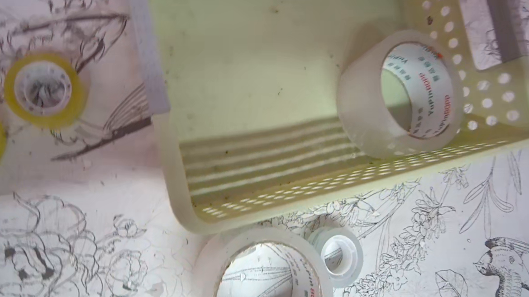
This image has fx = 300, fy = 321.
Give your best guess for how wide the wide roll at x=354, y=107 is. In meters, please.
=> Approx. 0.104 meters.
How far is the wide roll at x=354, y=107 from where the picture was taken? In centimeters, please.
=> Approx. 26.4 centimeters.
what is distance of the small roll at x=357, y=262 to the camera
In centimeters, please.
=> Approx. 25.7 centimeters.
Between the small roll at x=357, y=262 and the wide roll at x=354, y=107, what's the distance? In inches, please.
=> Approx. 4.9 inches.
